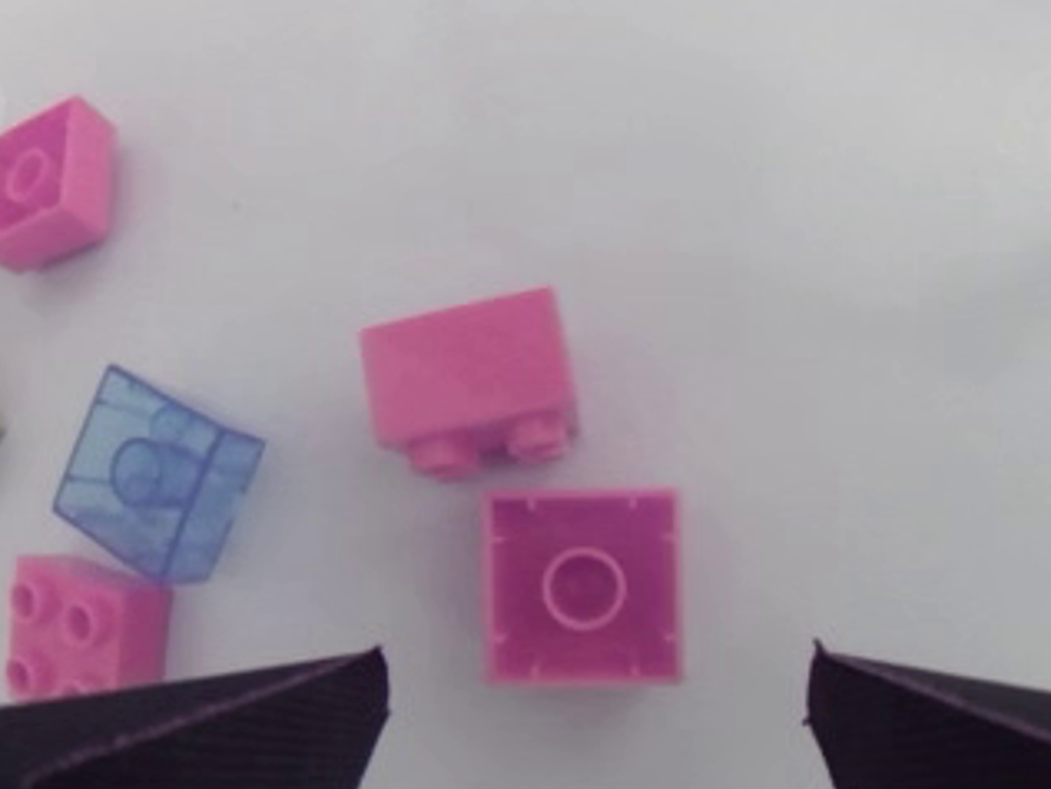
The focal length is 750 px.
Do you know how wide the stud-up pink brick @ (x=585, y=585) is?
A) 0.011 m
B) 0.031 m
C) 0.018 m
B
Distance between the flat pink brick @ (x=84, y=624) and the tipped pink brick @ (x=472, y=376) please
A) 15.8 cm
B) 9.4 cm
B
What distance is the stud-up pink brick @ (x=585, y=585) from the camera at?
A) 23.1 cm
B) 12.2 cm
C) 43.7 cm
B
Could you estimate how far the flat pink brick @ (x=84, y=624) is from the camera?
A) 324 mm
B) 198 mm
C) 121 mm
C
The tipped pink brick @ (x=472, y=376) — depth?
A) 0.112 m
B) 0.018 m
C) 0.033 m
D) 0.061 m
A
